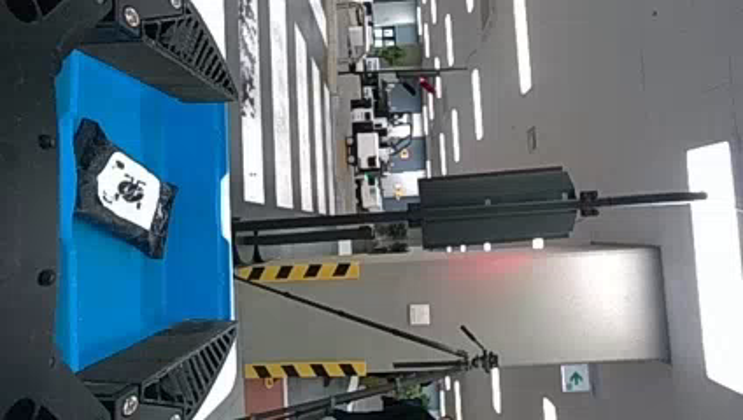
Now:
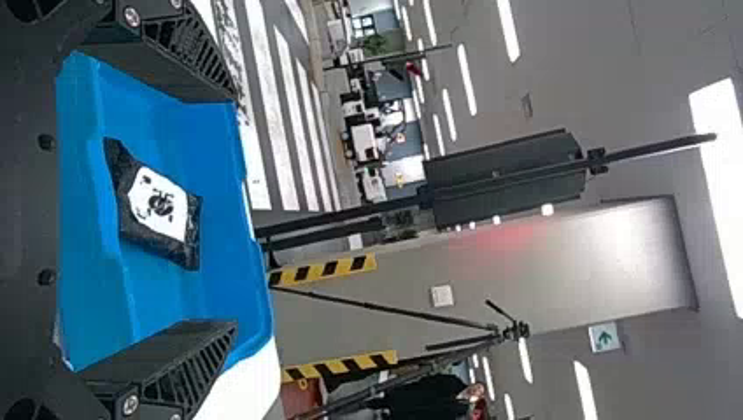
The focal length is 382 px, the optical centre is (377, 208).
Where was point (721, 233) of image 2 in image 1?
[701, 292]
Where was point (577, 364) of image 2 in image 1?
[546, 401]
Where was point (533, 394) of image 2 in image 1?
out of view
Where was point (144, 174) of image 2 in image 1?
[118, 158]
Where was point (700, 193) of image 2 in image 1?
[686, 249]
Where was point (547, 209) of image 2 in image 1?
[538, 243]
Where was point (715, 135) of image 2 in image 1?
[706, 195]
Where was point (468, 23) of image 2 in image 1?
[486, 49]
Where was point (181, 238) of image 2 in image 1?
[147, 227]
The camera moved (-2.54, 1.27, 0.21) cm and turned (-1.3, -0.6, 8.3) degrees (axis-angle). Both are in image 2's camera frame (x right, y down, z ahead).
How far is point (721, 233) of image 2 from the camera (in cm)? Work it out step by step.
Same point in image 1: (701, 292)
Lens distortion: small
Without the rotation = (701, 292) rotated by (1.3, 0.6, -8.3) degrees = (715, 236)
Shift in x = 715 - 721 = -6 px, too small to triangulate
Depth by eye ≈ 203.0 cm
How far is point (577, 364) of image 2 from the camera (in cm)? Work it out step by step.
Same point in image 1: (546, 401)
Lens distortion: small
Without the rotation = (546, 401) rotated by (1.3, 0.6, -8.3) degrees = (574, 365)
Shift in x = 574 - 577 = -3 px, too small to triangulate
Depth by eye ≈ 433.3 cm
